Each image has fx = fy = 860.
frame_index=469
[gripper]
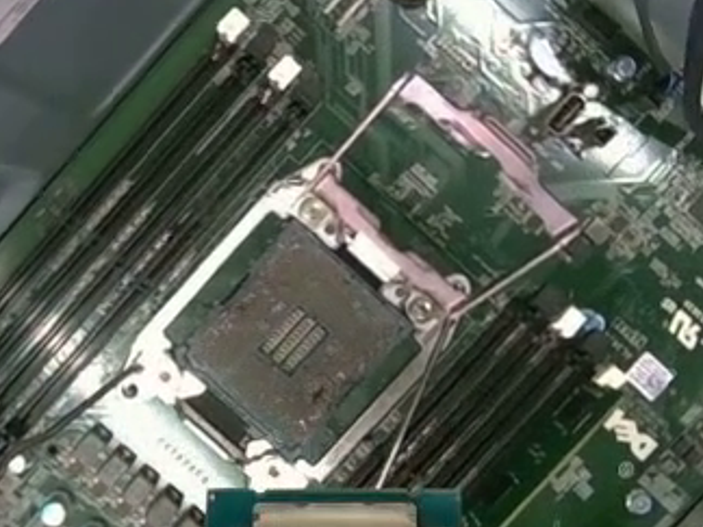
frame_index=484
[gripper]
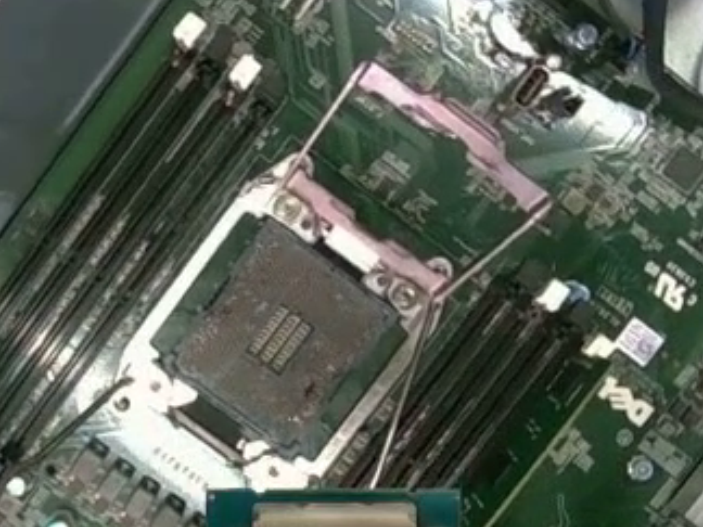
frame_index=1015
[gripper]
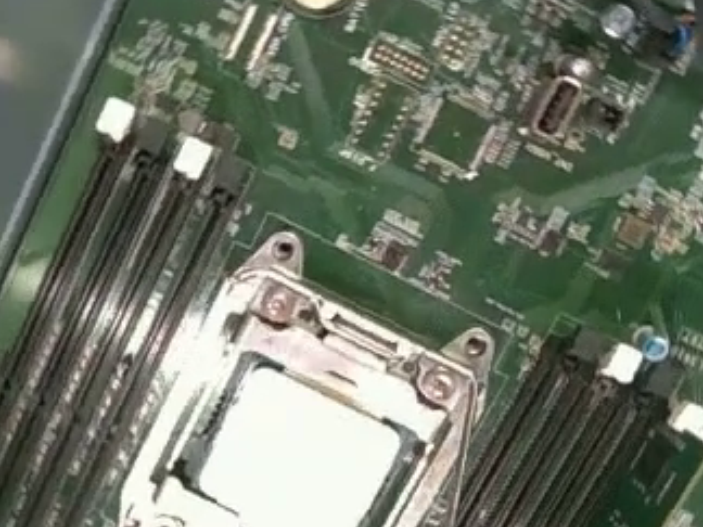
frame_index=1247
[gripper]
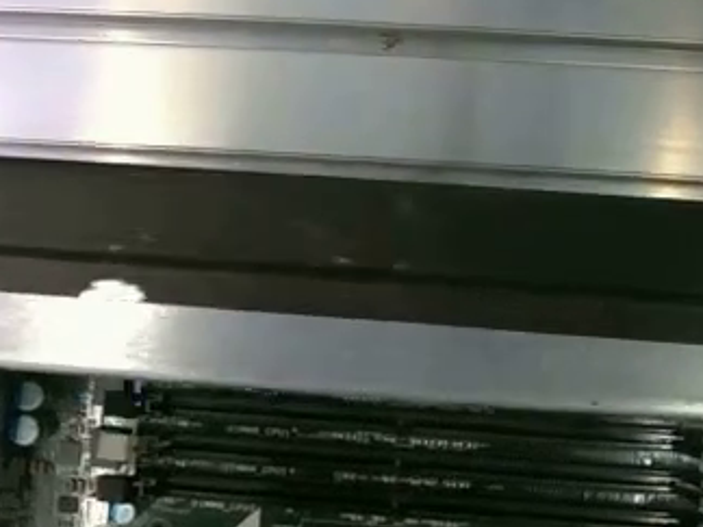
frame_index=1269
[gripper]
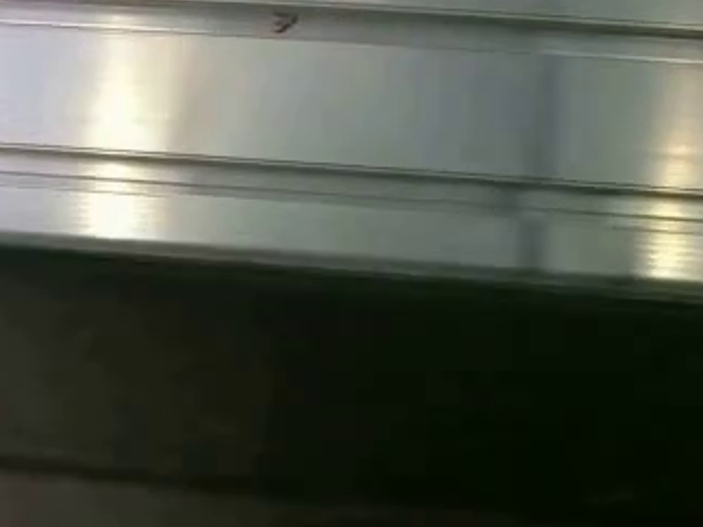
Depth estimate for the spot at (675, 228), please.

218mm

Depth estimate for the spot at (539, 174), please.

219mm

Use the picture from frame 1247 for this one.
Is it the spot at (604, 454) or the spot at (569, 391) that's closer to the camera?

the spot at (569, 391)

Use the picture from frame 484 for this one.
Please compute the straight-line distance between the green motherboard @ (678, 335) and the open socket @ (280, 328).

130mm

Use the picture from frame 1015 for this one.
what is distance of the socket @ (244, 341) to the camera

222mm

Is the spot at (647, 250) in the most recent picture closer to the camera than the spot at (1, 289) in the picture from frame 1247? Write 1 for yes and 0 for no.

0

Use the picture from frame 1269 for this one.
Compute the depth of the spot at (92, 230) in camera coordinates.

215mm

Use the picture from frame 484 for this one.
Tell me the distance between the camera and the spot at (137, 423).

273mm

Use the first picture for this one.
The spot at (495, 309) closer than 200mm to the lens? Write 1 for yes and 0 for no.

0

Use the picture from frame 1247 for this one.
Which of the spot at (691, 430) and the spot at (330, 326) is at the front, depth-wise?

the spot at (330, 326)

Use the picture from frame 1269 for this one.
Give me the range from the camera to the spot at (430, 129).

220mm

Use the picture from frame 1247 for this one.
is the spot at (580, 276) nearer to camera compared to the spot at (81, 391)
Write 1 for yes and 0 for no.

1

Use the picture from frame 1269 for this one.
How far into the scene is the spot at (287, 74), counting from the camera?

220mm

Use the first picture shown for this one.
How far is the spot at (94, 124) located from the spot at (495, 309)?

142mm

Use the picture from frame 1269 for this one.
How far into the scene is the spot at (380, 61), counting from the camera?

220mm

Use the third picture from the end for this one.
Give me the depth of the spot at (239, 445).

224mm

